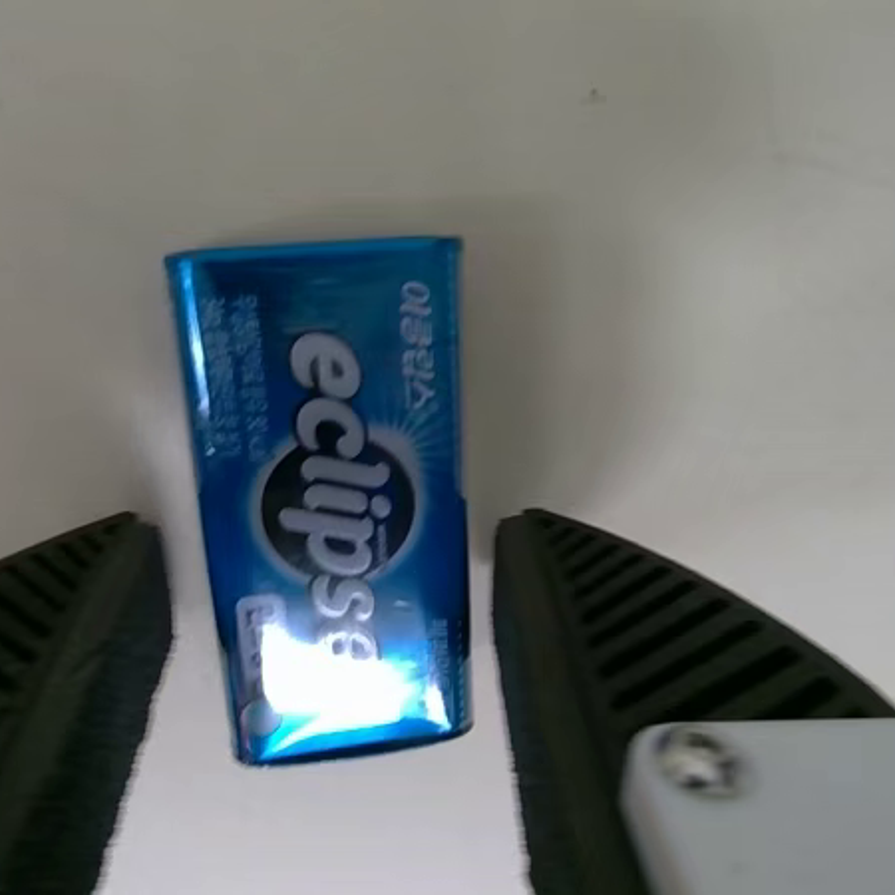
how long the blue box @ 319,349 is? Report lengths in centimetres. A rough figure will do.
About 7 centimetres, I think.
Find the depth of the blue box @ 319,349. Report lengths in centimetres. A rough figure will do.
Depth: 10 centimetres.
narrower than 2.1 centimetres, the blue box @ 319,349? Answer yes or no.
No.
